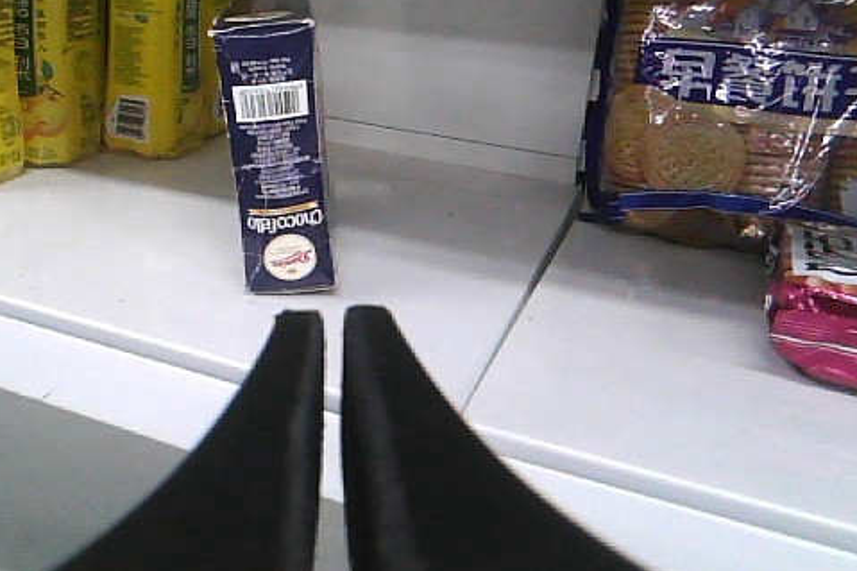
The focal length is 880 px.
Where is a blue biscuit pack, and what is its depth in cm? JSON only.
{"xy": [263, 36], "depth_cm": 36.4}
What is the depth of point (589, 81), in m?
0.595
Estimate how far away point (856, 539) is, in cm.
24.9
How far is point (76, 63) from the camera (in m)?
0.557
